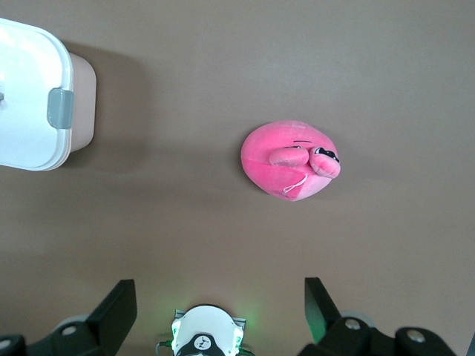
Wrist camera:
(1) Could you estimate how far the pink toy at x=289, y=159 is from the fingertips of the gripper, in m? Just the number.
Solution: 0.306
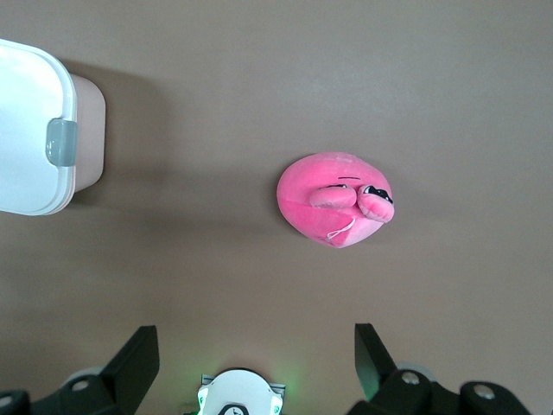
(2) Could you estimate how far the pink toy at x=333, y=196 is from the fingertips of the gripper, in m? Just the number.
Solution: 0.292
